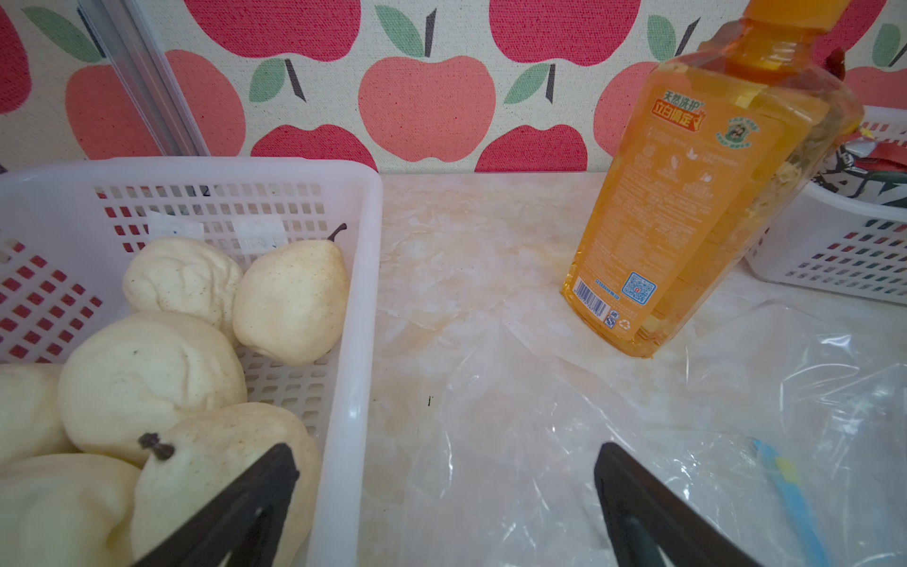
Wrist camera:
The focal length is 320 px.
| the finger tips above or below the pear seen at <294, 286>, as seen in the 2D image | below |
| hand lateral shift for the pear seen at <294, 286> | left by 96mm |
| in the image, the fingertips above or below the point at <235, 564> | above |
